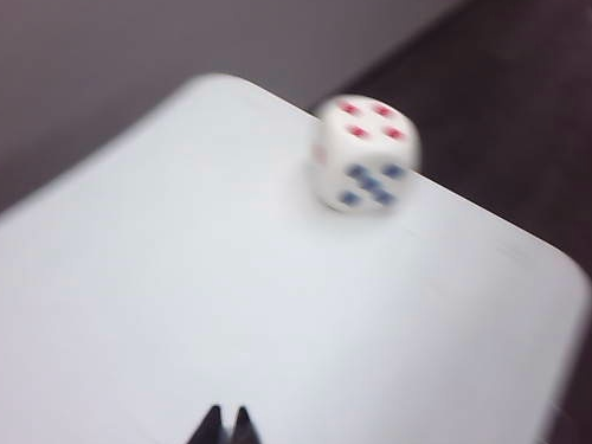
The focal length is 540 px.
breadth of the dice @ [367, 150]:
99 mm.
